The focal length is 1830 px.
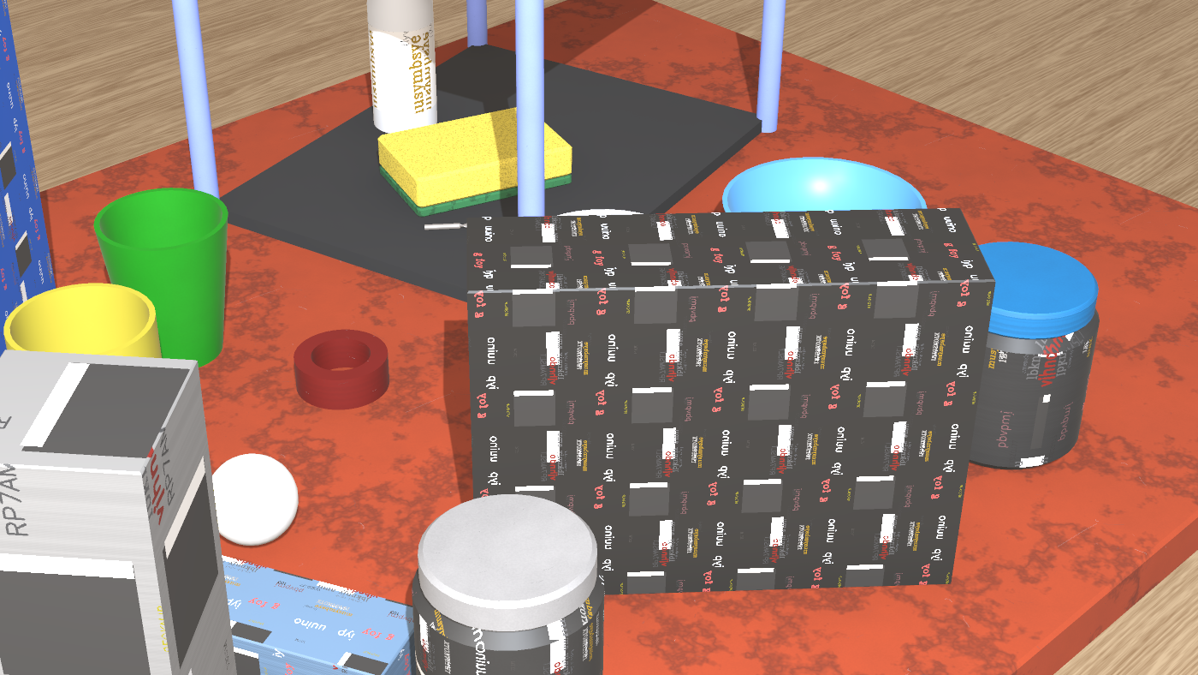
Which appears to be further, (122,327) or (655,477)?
(122,327)

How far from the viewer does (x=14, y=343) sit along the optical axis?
2.915 ft

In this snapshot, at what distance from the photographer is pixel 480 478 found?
813 millimetres

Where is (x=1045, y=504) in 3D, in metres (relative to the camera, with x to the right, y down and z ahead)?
(0.223, 0.083, 0.917)

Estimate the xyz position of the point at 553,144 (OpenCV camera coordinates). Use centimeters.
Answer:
(-2.9, -12.3, 116.9)

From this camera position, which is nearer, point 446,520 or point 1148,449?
point 446,520

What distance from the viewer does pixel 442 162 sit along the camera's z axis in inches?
45.13

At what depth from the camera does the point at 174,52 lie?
11.239 ft

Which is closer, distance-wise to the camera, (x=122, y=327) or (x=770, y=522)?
(x=770, y=522)

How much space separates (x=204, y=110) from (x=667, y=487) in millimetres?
446

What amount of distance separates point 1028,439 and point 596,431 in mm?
249

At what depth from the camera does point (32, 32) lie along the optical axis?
3.50 meters

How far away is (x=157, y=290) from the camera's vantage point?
971 mm

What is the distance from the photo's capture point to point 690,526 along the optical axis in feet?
2.74

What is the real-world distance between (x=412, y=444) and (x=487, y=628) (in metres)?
0.28

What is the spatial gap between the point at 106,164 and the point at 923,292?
97.20 inches

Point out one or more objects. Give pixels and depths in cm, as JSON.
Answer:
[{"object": "ball", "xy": [254, 498], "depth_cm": 85.6}, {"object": "cup", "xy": [174, 270], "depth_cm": 96.5}]

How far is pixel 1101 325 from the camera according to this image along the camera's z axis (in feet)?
3.48
